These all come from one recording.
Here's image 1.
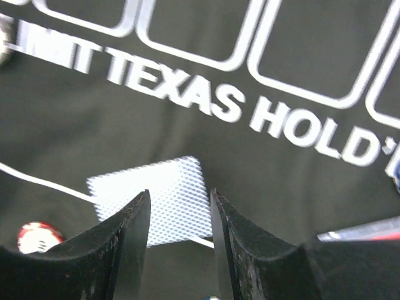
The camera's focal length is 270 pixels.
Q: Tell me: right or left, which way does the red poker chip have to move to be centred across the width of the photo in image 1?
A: right
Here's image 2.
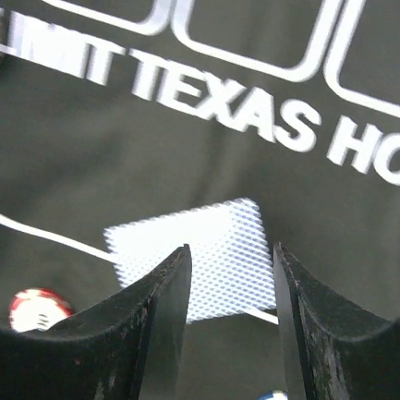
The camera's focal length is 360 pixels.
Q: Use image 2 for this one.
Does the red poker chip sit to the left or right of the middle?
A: left
